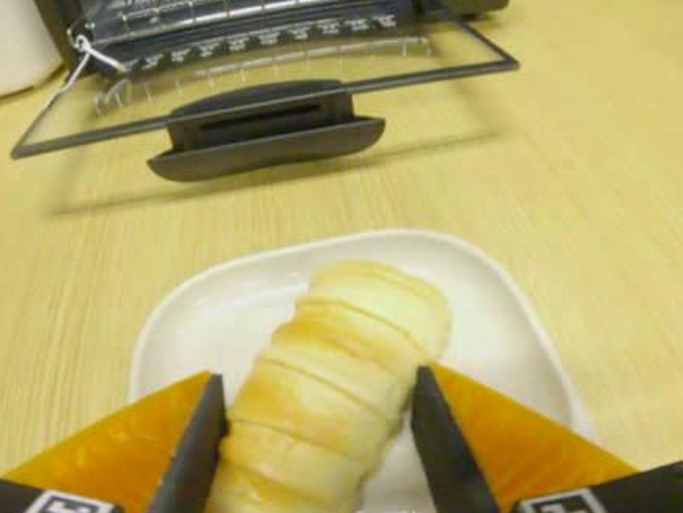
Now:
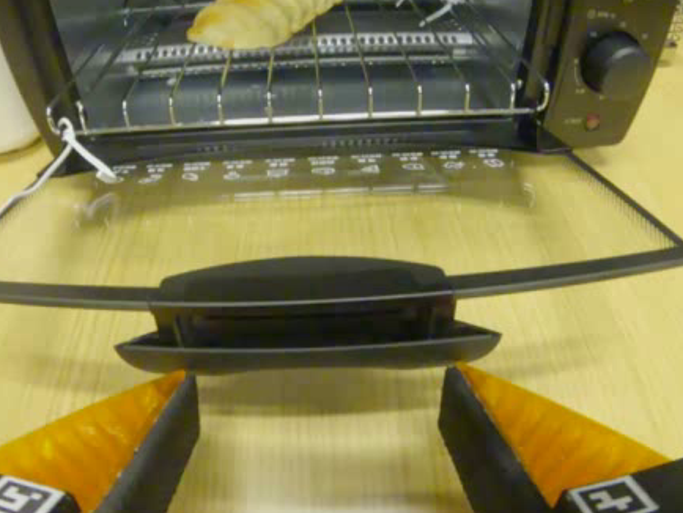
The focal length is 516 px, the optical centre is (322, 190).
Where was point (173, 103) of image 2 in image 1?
[158, 20]
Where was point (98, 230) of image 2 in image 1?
[113, 112]
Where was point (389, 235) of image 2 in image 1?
[324, 74]
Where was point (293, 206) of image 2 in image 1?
[253, 71]
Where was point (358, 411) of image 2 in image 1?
[312, 176]
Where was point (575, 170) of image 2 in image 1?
[473, 33]
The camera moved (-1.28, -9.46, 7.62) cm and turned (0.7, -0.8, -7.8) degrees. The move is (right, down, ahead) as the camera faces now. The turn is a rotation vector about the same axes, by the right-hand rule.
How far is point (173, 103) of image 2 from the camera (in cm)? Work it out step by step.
Match in image 1: (158, 20)
Lens distortion: too large to triangulate
Depth by eye ≈ 26.5 cm
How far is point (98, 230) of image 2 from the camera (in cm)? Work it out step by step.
Match in image 1: (113, 112)
Lens distortion: too large to triangulate
Depth by eye ≈ 23.7 cm
